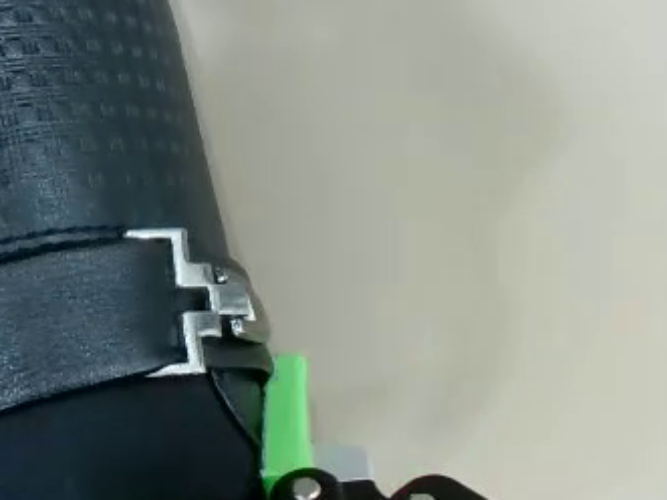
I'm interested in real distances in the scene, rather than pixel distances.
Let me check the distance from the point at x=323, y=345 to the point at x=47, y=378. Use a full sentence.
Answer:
distance from the point at x=323, y=345 to the point at x=47, y=378 is roughly 0.116 m
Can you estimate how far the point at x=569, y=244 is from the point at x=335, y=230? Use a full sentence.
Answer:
The 3D distance between the point at x=335, y=230 and the point at x=569, y=244 comes to 0.072 m.
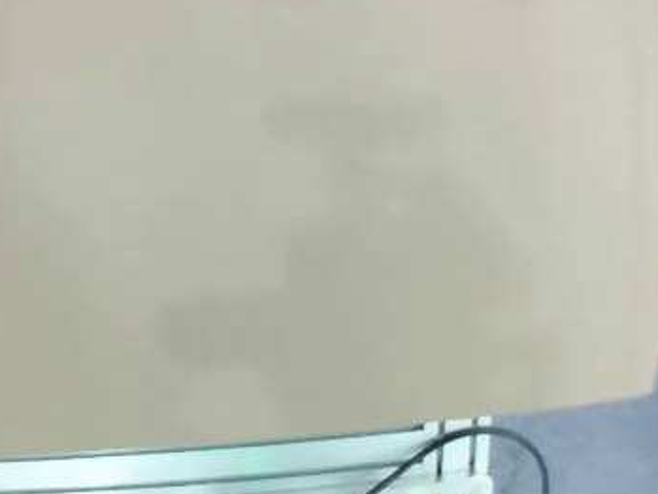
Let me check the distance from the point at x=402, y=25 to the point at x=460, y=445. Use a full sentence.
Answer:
distance from the point at x=402, y=25 to the point at x=460, y=445 is roughly 0.353 m
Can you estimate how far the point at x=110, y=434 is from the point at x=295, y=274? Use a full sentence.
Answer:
The 3D distance between the point at x=295, y=274 and the point at x=110, y=434 comes to 0.137 m.
